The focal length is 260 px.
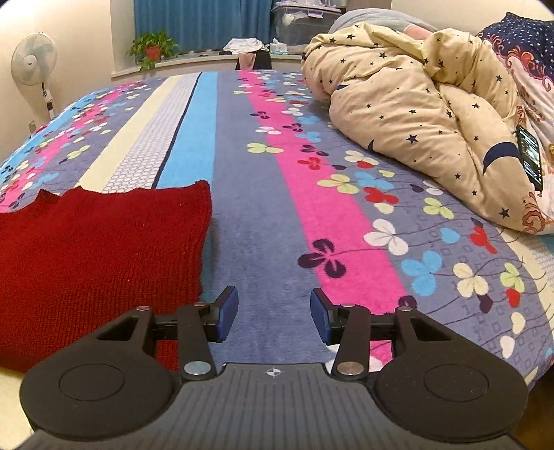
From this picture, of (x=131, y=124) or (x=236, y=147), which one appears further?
(x=131, y=124)

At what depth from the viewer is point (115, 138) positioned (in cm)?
59.2

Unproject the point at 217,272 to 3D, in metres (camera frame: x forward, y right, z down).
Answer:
(0.294, -0.065, 0.047)

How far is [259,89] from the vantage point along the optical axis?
99.2cm

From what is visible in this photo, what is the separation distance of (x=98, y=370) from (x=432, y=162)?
0.580 meters

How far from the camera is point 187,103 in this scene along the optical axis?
2.662 feet

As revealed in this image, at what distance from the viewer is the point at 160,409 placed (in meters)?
0.041

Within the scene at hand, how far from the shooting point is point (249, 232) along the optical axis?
0.345 meters

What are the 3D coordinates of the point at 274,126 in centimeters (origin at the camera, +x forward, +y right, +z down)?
(66.1, 0.2, -28.5)

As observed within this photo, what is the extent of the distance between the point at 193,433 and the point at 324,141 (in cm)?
64.3

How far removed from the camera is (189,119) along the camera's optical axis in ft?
2.202

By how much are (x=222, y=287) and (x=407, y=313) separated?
0.225 metres

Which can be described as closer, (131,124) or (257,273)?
(257,273)

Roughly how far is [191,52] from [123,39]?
0.709 metres

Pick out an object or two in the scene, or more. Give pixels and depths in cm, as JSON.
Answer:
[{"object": "bed", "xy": [263, 215], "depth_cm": 37.4}]

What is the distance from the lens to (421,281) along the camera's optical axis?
0.297m

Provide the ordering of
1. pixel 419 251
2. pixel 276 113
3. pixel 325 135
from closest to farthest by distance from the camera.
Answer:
pixel 419 251, pixel 325 135, pixel 276 113

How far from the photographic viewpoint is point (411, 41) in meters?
0.454
